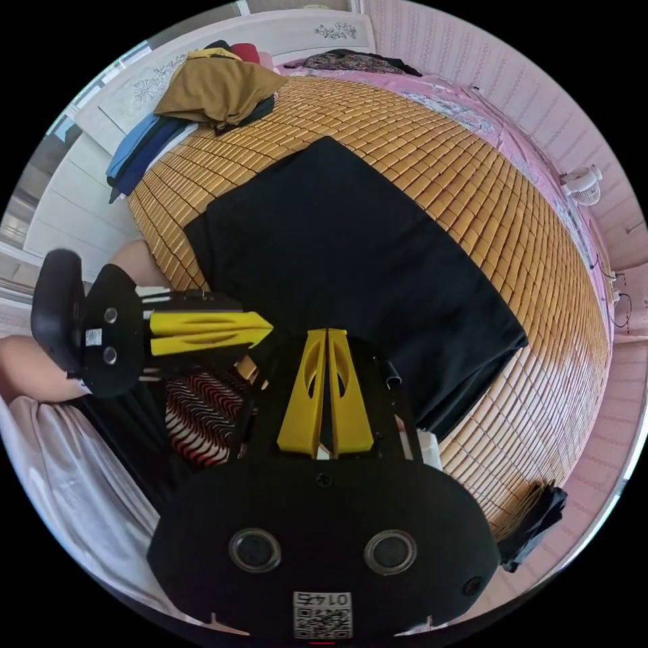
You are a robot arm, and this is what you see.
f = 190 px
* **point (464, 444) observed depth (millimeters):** 192
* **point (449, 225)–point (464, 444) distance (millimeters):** 318
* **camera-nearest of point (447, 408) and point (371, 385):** point (371, 385)
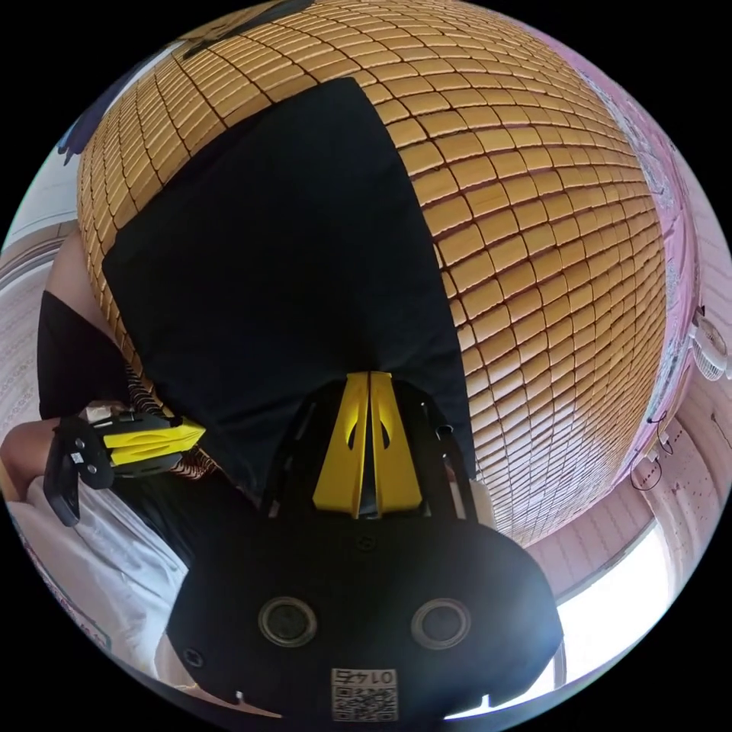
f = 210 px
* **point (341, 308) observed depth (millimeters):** 132
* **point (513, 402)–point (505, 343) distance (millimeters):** 65
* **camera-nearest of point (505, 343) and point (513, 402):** point (505, 343)
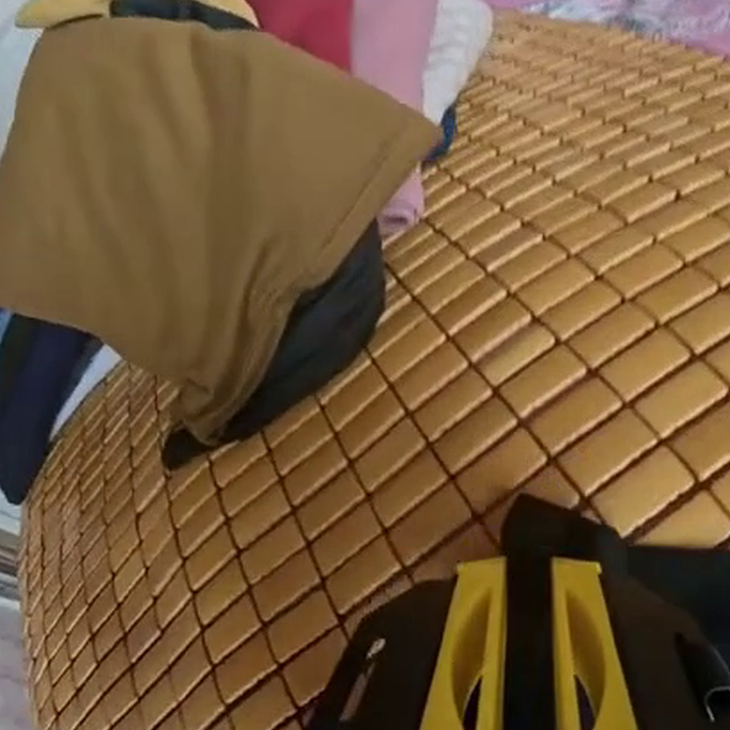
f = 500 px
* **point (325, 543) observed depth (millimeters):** 224
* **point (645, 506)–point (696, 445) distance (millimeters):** 33
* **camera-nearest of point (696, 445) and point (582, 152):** point (696, 445)
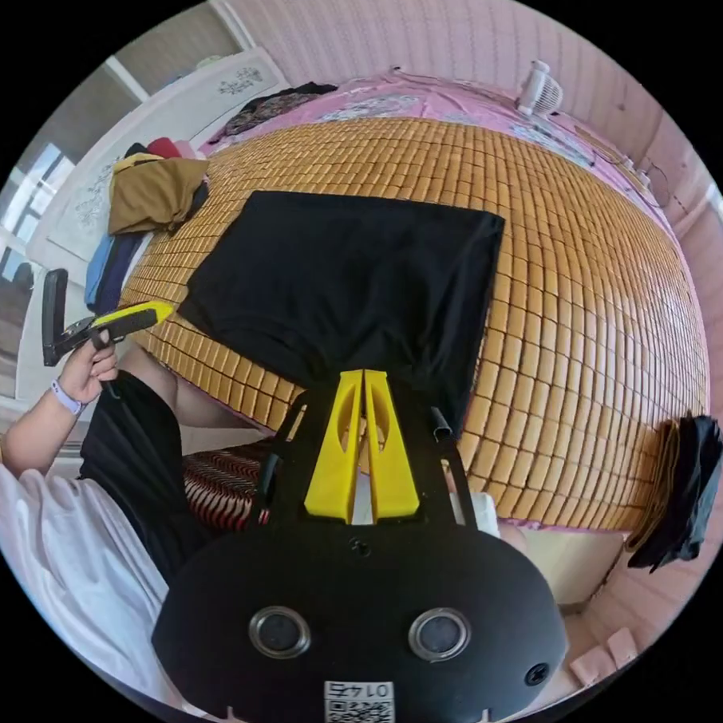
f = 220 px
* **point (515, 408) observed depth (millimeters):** 205
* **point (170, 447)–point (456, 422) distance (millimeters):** 448
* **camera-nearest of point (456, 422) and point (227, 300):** point (456, 422)
